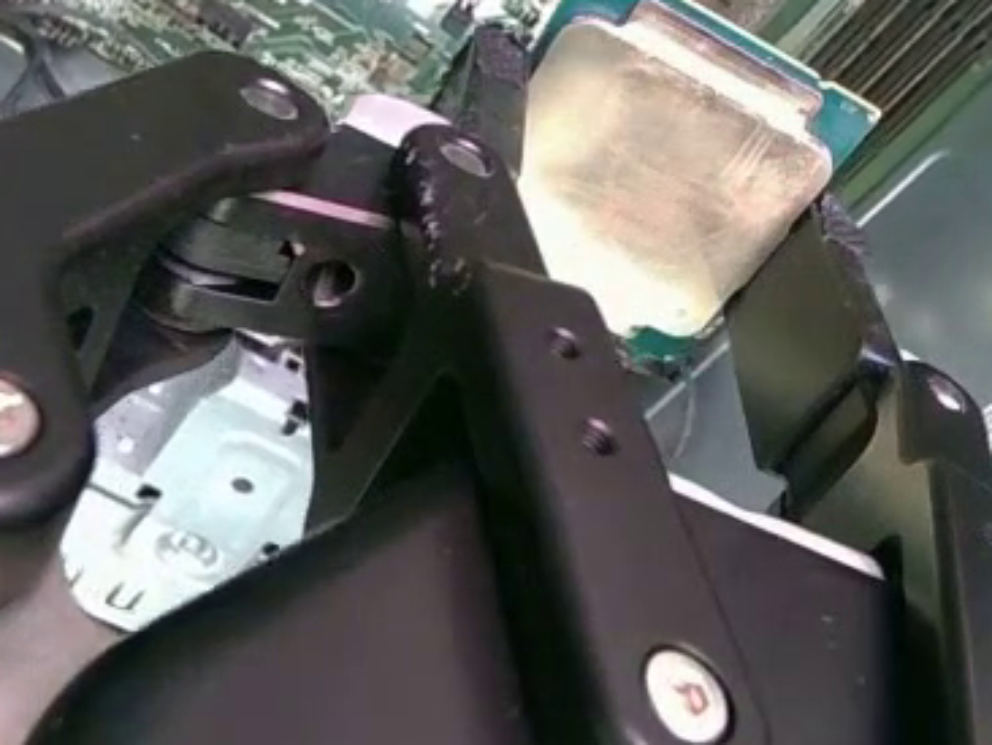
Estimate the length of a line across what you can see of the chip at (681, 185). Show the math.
Physical span ≈ 4.1 cm
Endpoints: (526, 91), (776, 243)
Apparent span = √((776 − 526)² + (243 − 91)²) = 293 px
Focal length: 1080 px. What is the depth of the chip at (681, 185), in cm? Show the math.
Distance from the camera = focal length × physical span ÷ apparent span = 1080 × 4.1 ÷ 293 = 15.1 cm
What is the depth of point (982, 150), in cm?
30.7
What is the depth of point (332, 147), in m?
0.113
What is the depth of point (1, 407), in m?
0.061
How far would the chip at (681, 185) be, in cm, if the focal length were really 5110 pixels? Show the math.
Distance from the camera = focal length × physical span ÷ apparent span = 5110 × 4.1 ÷ 293 = 71.5 cm
